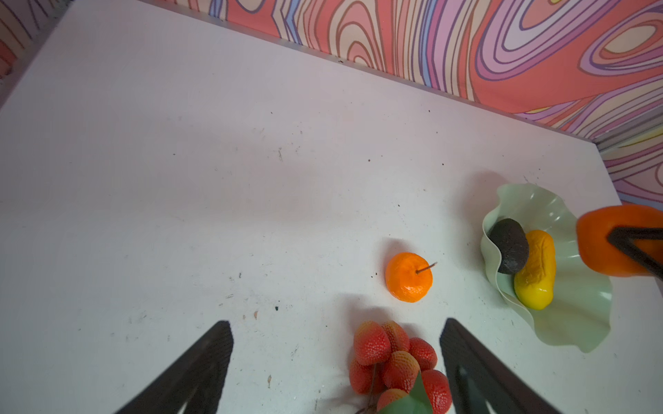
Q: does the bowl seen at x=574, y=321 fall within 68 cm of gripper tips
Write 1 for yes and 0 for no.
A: 1
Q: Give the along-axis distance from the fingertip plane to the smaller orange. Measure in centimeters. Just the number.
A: 15.9
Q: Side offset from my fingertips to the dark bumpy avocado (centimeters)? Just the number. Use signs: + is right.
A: +27.1
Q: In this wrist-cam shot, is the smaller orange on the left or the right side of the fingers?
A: right
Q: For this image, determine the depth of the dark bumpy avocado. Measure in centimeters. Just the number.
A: 35.6
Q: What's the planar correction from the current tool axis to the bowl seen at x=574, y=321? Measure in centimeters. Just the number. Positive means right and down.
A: (+35.2, +20.6)
